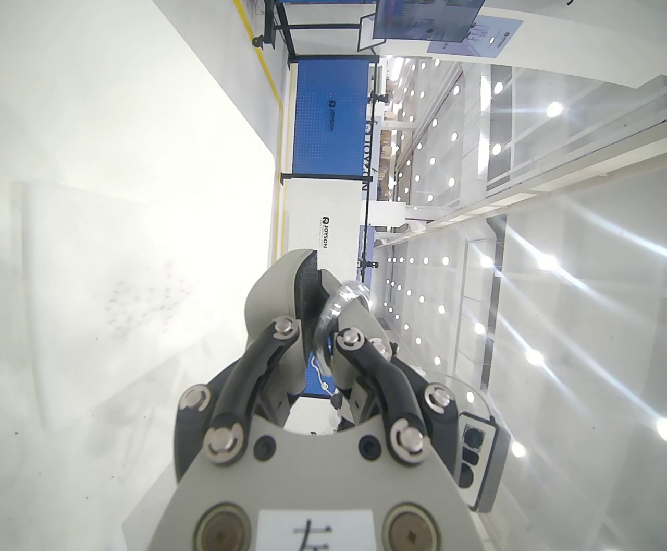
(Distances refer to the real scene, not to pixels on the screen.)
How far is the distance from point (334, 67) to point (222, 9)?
6.857 feet

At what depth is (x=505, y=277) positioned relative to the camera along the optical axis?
18.045 ft

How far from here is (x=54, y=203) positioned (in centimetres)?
17.8

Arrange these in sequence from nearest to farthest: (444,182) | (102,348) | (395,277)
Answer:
(102,348) → (444,182) → (395,277)

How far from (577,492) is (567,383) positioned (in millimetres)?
1787

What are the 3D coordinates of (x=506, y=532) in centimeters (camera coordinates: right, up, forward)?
(372.4, -522.7, 450.1)

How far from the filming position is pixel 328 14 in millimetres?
2262

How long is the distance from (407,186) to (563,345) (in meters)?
6.443

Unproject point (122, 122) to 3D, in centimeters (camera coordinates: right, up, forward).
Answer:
(-19.7, 15.0, 22.8)

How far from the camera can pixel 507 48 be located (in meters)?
2.353

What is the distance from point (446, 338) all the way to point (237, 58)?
7.777 meters

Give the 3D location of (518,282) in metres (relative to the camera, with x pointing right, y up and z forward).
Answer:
(4.135, -0.111, 5.162)

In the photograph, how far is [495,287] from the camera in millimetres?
5764

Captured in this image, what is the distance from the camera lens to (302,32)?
2.623 meters

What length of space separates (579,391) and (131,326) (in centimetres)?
602.0

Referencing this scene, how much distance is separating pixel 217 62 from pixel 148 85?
1.804 meters

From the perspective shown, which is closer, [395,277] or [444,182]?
[444,182]

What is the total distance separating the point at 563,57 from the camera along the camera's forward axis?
2.271 m

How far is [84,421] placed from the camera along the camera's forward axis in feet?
0.728

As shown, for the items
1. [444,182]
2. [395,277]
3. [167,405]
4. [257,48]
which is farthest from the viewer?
[395,277]

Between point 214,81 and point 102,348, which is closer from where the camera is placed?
point 102,348

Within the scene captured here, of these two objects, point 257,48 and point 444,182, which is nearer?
point 257,48

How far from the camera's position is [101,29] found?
0.605 ft
